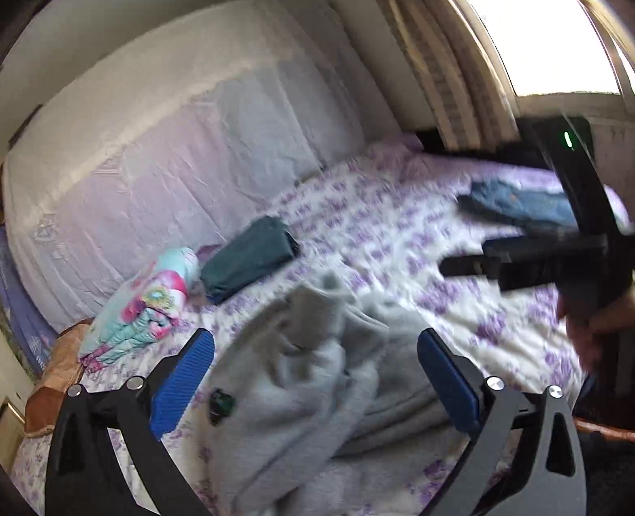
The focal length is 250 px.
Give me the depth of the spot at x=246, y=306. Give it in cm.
about 51.6 centimetres
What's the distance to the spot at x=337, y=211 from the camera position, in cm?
about 79.3 centimetres
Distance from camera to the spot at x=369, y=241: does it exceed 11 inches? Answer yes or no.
yes
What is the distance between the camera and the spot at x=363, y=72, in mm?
about 877 millimetres
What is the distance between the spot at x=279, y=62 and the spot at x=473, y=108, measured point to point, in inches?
about 29.5 inches
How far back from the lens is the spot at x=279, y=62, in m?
about 0.773 metres
